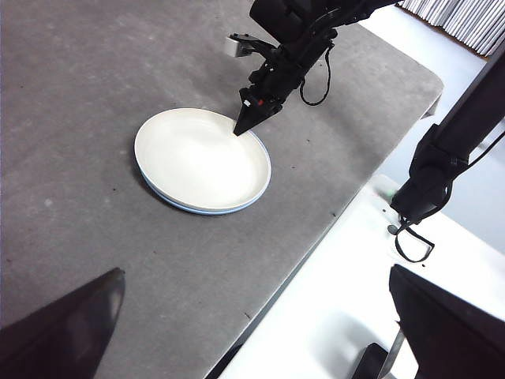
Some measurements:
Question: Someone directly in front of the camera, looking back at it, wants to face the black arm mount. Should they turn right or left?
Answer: Left

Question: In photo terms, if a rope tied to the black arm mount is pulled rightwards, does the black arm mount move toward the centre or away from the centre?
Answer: Away from the centre

